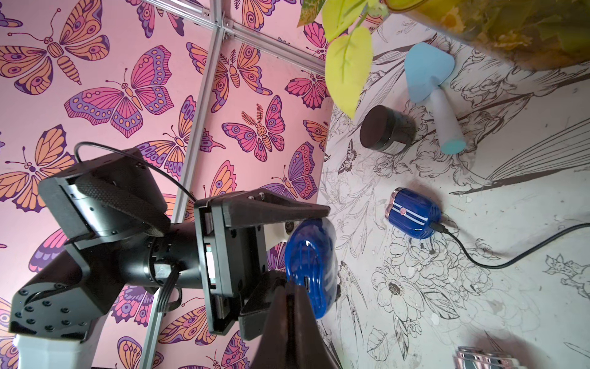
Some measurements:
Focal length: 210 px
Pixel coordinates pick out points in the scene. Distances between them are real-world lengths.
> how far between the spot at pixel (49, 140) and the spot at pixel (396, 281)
Roughly 33.7 in.
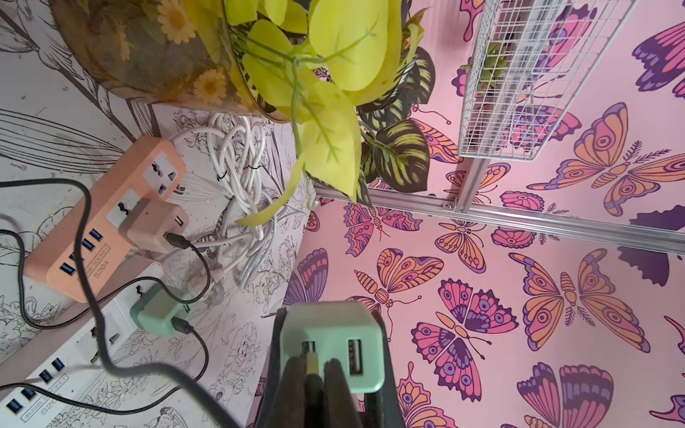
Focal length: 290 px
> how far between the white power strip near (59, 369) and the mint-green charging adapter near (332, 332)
Roughly 10.4 in.
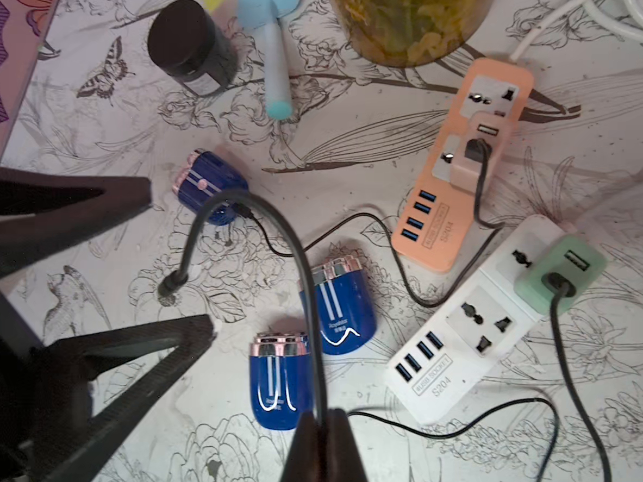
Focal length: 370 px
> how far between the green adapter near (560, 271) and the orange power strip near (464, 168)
Roughly 3.0 in.
